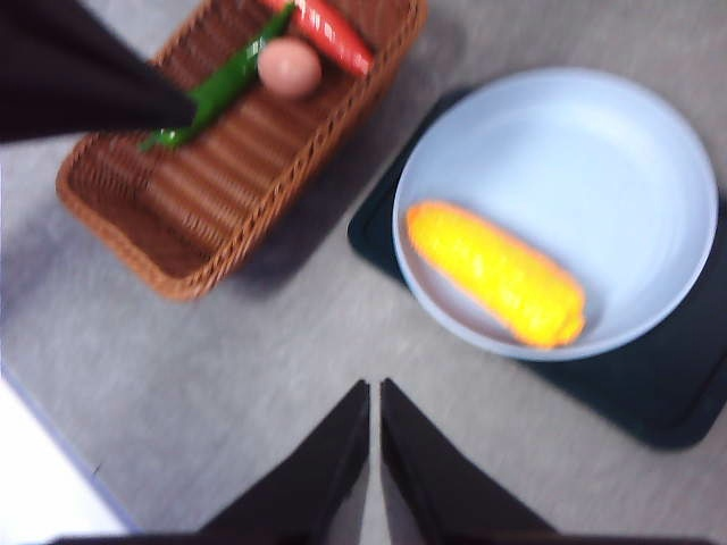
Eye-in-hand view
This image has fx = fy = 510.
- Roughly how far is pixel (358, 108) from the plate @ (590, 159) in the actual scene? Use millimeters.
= 169
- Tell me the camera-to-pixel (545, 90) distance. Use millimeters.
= 371
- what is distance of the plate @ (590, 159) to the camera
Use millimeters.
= 365
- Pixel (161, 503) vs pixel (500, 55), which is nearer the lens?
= pixel (161, 503)
